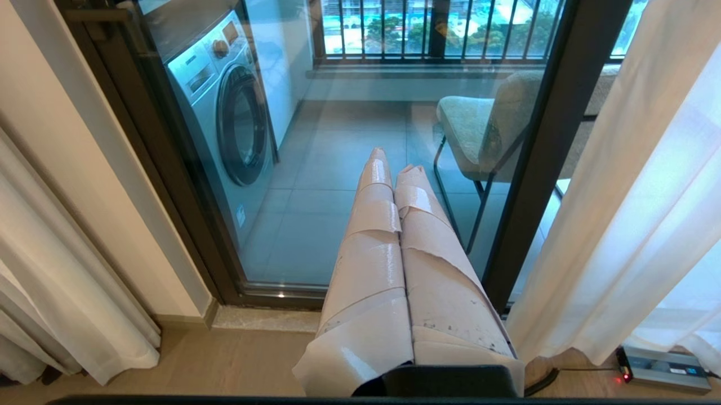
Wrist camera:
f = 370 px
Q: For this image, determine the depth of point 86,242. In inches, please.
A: 37.6 in.
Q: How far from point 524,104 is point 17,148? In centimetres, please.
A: Looks like 110.4 cm.
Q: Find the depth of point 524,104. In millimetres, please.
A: Close to 785 mm.
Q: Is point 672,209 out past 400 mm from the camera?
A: Yes
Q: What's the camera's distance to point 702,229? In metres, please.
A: Its depth is about 0.760 m.
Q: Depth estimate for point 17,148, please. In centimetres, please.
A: Somewhere near 77.6 cm.
